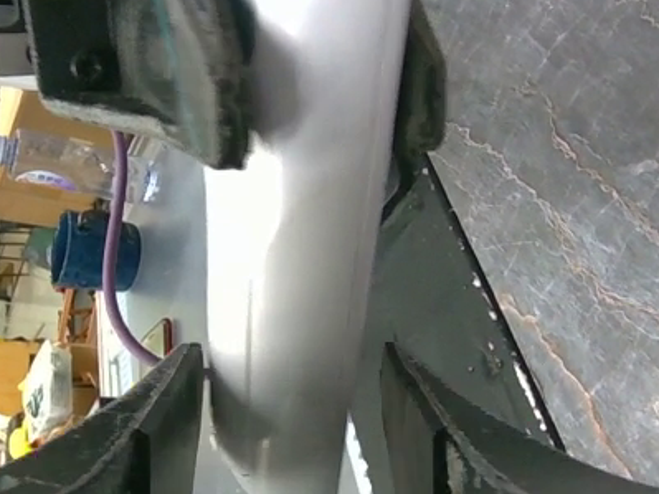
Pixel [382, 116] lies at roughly 87 millimetres from the camera.
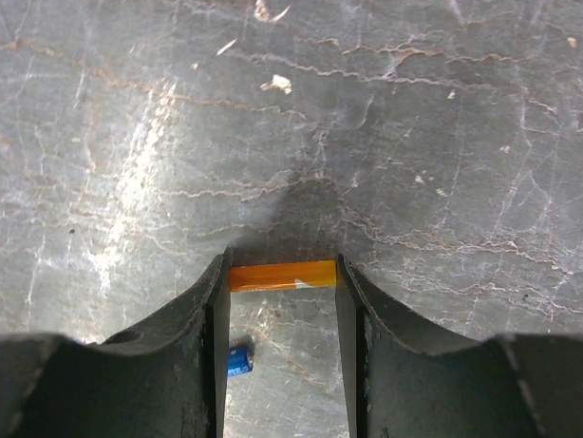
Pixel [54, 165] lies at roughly 142 millimetres from the camera.
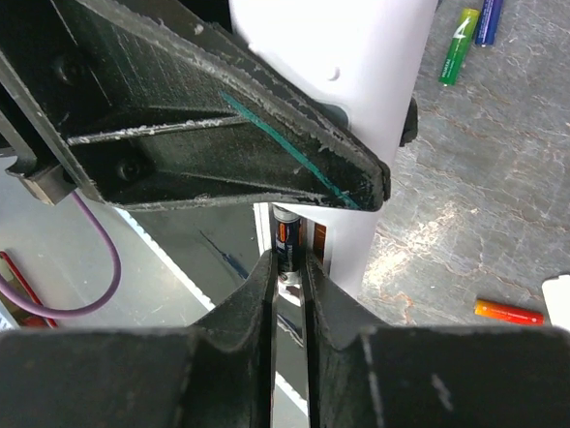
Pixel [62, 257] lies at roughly 470 millimetres from the camera.
